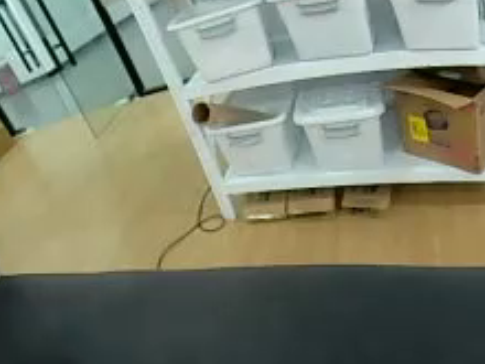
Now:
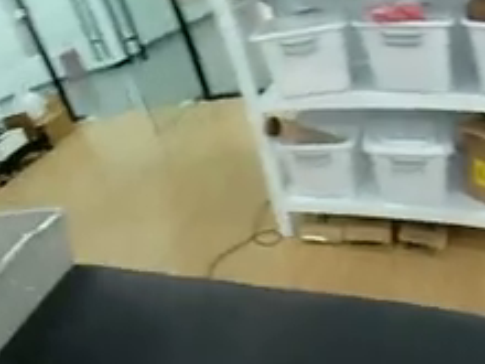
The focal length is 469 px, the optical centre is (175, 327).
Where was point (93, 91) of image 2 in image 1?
[29, 103]
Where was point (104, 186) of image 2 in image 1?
[48, 195]
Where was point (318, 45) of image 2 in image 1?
[236, 25]
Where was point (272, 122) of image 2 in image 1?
[200, 108]
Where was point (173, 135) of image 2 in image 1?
[110, 136]
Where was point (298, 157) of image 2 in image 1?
[231, 139]
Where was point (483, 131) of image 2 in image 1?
[413, 86]
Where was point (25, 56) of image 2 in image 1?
out of view
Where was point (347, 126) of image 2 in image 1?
[275, 102]
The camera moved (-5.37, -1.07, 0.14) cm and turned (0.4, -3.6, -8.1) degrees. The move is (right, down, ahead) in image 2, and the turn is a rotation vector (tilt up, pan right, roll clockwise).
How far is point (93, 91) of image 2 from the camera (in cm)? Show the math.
Match in image 1: (29, 103)
Lens distortion: too large to triangulate
Depth by eye ≈ 393.8 cm
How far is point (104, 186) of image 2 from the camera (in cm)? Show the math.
Match in image 1: (48, 195)
Lens distortion: too large to triangulate
Depth by eye ≈ 280.1 cm
